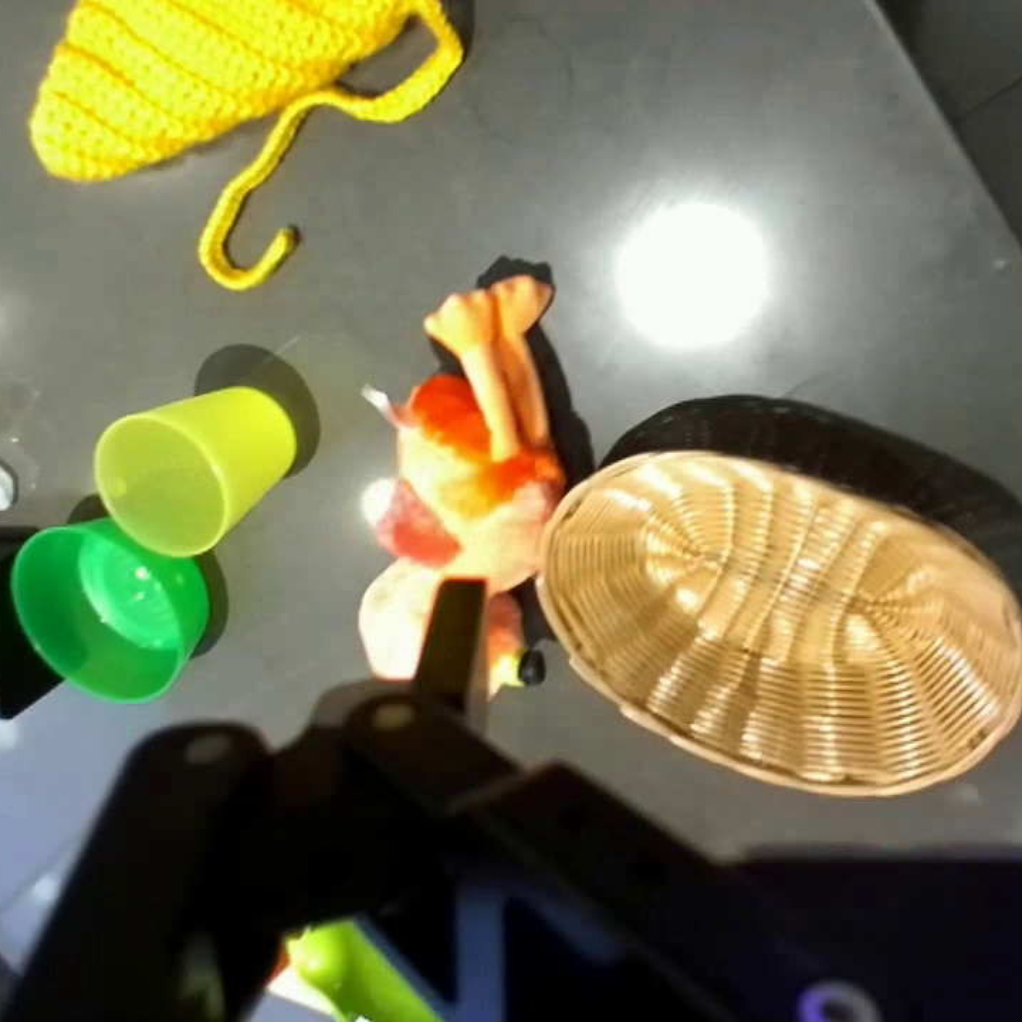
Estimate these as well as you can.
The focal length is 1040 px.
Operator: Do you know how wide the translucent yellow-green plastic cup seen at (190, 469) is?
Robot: In reality, the translucent yellow-green plastic cup seen at (190, 469) is 6.9 cm wide.
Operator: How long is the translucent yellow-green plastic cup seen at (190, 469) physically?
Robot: Judging from the image, the translucent yellow-green plastic cup seen at (190, 469) is about 9.9 cm long.
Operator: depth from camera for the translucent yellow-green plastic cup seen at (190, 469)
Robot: From the lens, the translucent yellow-green plastic cup seen at (190, 469) is about 54.7 cm away.
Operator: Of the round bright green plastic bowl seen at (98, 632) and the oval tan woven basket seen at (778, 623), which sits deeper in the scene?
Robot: In terms of distance to the camera, between the round bright green plastic bowl seen at (98, 632) and the oval tan woven basket seen at (778, 623) the larger belongs to the round bright green plastic bowl.
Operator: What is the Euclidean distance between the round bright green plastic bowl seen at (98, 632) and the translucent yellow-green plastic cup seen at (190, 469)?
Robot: The round bright green plastic bowl seen at (98, 632) and the translucent yellow-green plastic cup seen at (190, 469) are 18.0 cm apart.
